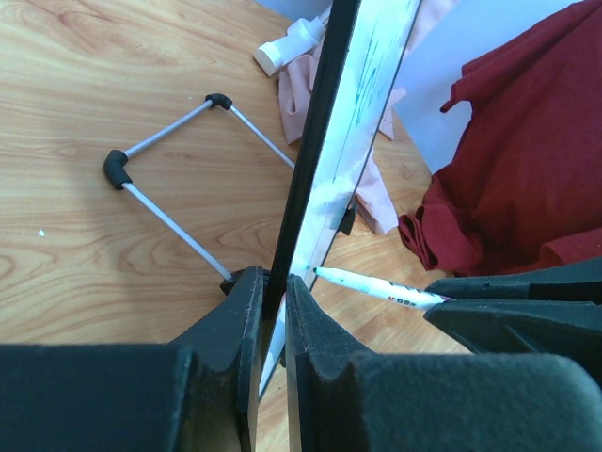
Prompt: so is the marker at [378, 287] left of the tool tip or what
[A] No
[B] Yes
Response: A

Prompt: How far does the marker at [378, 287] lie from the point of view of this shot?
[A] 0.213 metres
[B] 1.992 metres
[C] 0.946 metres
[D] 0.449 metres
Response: A

